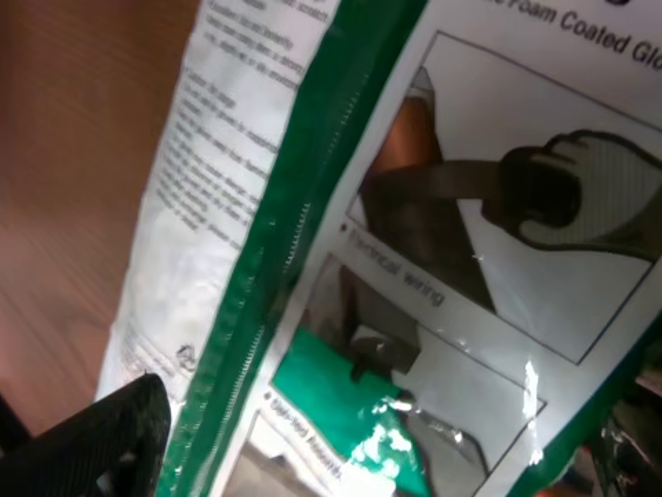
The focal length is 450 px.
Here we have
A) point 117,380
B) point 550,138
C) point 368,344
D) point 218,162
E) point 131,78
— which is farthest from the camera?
point 131,78

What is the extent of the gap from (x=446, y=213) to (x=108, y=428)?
7.1cm

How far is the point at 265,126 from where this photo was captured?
0.107 meters

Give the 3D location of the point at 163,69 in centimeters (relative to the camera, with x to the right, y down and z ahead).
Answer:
(-6.5, -6.9, 17.8)

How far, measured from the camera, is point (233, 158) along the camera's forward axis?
0.375ft

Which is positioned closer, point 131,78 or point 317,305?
point 317,305

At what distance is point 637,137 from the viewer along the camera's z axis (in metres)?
0.064

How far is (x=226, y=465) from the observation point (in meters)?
0.127

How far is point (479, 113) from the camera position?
76 millimetres

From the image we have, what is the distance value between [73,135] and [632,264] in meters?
0.251

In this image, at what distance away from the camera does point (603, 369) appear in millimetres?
71

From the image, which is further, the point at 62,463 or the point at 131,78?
the point at 131,78

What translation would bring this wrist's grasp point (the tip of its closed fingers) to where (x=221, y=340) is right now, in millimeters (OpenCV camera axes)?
(-37, -10, 28)

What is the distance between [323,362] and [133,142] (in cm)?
15.1

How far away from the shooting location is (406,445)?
0.299 ft

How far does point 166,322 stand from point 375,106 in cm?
9.3

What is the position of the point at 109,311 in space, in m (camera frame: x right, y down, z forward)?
(-0.121, 0.035, 0.256)

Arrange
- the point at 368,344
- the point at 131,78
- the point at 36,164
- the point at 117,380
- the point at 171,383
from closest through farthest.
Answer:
the point at 368,344 < the point at 171,383 < the point at 117,380 < the point at 131,78 < the point at 36,164

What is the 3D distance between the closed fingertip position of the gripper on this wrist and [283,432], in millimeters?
27

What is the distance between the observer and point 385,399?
0.092m

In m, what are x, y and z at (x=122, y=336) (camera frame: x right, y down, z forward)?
(-0.071, 0.030, 0.159)

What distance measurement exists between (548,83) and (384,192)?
0.034m

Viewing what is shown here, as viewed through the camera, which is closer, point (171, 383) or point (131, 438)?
point (131, 438)

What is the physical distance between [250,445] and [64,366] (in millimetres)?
258

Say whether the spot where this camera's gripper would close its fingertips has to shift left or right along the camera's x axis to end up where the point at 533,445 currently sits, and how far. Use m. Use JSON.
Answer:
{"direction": "right", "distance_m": 0.029}

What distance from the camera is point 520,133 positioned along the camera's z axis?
0.239 feet

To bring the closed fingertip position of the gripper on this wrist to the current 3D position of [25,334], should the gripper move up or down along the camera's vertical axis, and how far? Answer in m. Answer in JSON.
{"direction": "down", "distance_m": 0.031}
